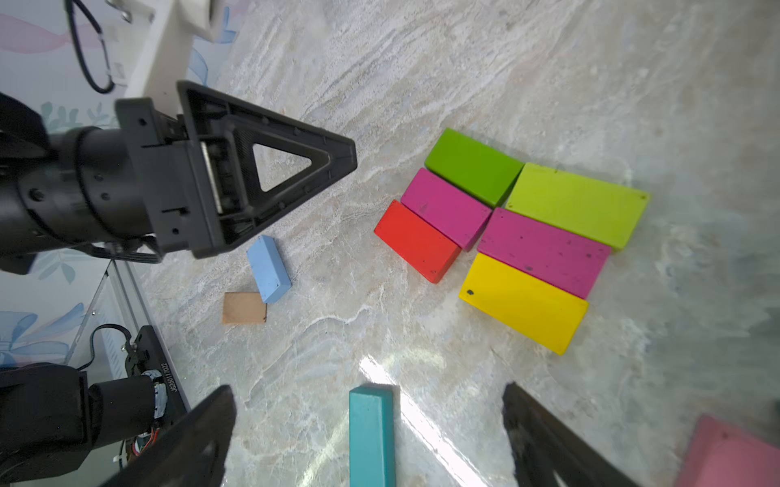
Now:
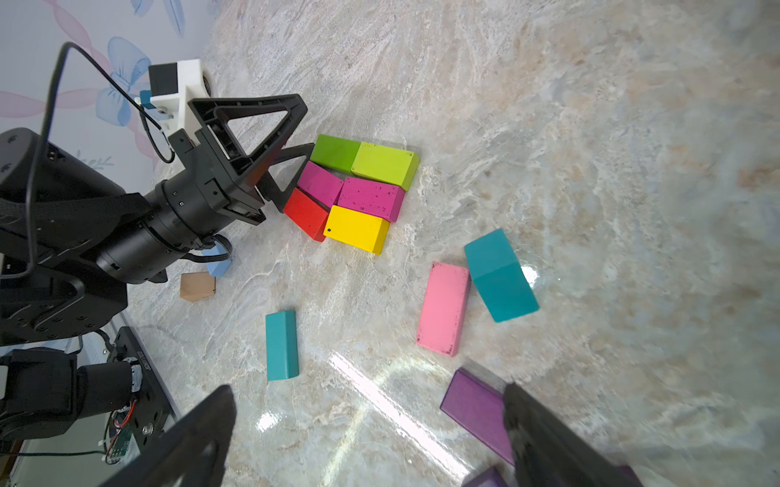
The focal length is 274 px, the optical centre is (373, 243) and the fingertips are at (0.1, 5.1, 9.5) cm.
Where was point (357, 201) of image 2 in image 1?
[518, 254]
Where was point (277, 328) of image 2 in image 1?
[370, 419]
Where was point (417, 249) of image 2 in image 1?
[649, 371]
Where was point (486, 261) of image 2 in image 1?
out of view
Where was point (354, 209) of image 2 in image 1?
[515, 267]
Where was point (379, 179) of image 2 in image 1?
[567, 228]
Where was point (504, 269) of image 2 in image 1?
out of view
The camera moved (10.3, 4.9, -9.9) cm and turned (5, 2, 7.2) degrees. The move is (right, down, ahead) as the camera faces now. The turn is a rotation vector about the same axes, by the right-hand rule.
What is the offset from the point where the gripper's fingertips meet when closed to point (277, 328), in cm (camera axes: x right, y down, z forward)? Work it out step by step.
In image 1: (370, 419)
Lens distortion: small
With the camera's turn undone = (370, 419) rotated by (-5, -2, -7.2) degrees = (385, 454)
Shift in y = 454 - 328 = 126 px
Pixels from centre = 454 - 243 = 211 px
Depth = (focal length * move down - pixels from centre * move ahead) / shift = (274 * 4.9 - 211 * (-9.9)) / 126 = (1342.6 - (-2088.9)) / 126 = 3431.5 / 126 = 27.2 cm
Right of the camera ≈ -9.5 cm
Down from the camera ≈ 7.9 cm
From the fingertips = (right, down, depth) - fingertips = (-9.5, 7.9, 27.2) - (0.1, 5.1, 9.5) = (-9.6, 2.8, 17.7) cm
Between the fingers? no
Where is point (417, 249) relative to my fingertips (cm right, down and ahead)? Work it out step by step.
In image 1: (649, 371)
Lens distortion: small
With the camera's turn undone = (649, 371) rotated by (-5, -2, -7.2) degrees = (656, 360)
Shift in x = 656 - 417 = 239 px
Pixels from centre = 656 - 373 = 283 px
Depth = (focal length * move right - pixels from centre * move ahead) / shift = (274 * 10.3 - 283 * (-9.9)) / 239 = (2822.2 - (-2801.7)) / 239 = 5623.9 / 239 = 23.5 cm
Right of the camera = (x - centre x) * depth / focal length = (417 - 373) * 23.5 / 274 = 3.8 cm
Down from the camera = (y - centre y) * depth / focal length = (249 - 243) * 23.5 / 274 = 0.5 cm
From the fingertips = (right, down, depth) - fingertips = (3.8, 0.5, 23.5) - (0.1, 5.1, 9.5) = (3.7, -4.6, 14.0) cm
Between the fingers? no
